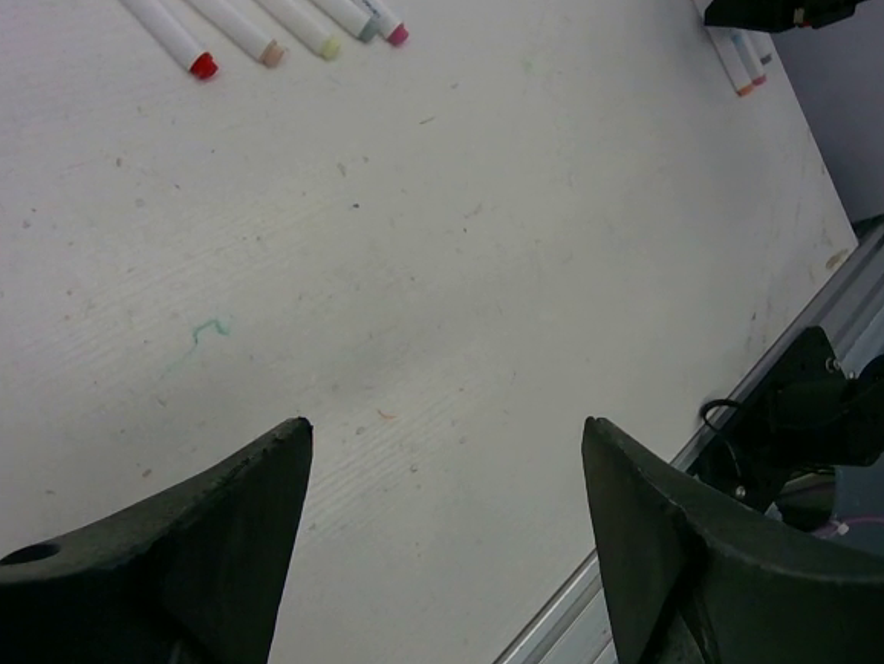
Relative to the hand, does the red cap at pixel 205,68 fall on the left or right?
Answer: Hmm, left.
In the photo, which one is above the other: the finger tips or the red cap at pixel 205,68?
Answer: The red cap at pixel 205,68 appears above the finger tips in the photo.
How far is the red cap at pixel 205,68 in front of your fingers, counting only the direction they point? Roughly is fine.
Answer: Something like 19 cm.
